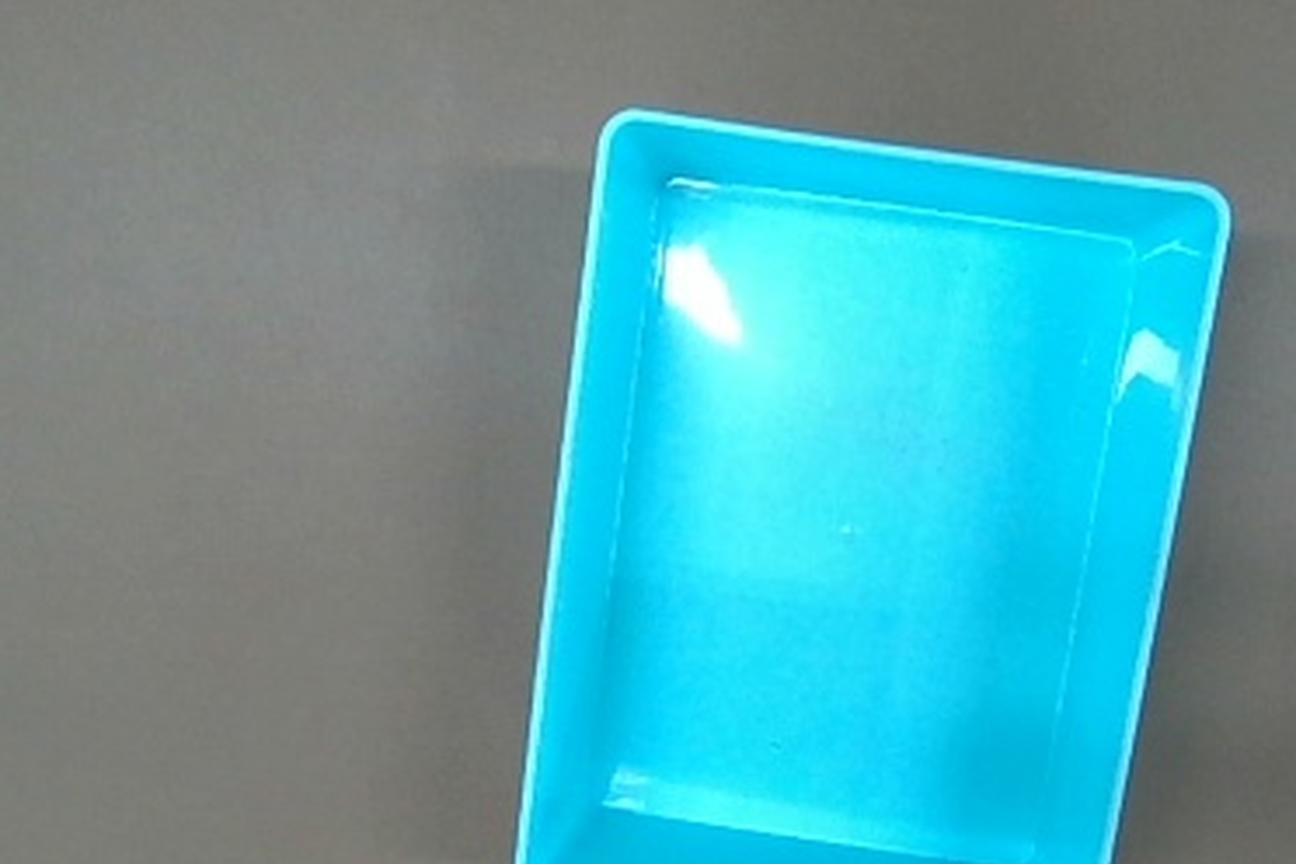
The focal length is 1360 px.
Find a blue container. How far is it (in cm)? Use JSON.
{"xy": [848, 580], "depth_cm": 63.6}
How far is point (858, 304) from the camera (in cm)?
61.6
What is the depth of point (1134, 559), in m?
0.562
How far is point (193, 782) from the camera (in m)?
0.666
